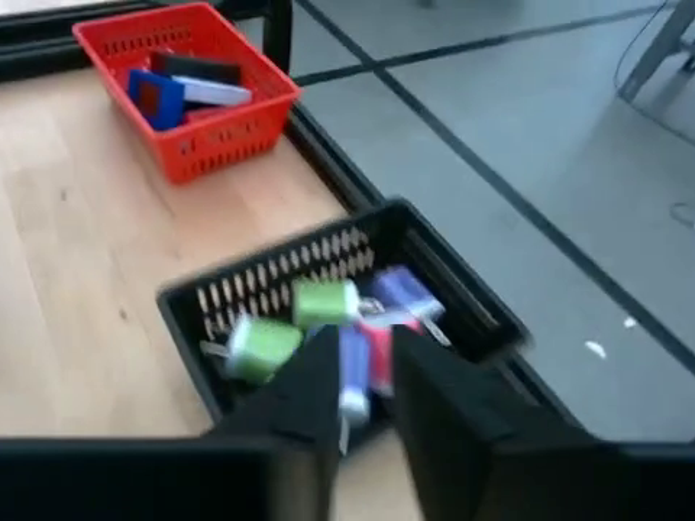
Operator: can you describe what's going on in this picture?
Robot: a dark gripper is reaching toward a black plastic basket holding green, purple and pinkish-red items with white ends. a red basket with blue, black and white things in it sits further back on the same wooden table. the floor beyond is grey with dark lines, and the shot is a bit blurry.
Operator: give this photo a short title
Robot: gripper over a basket of colourful items
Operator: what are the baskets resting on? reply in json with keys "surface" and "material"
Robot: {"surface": "table", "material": "light wood"}
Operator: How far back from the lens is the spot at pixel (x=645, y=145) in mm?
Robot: The image puts the spot at pixel (x=645, y=145) at a depth of 1896mm.
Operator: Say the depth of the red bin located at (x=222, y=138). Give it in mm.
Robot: From the lens, the red bin located at (x=222, y=138) is about 318mm away.
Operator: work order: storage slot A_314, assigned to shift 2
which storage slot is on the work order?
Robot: A_314
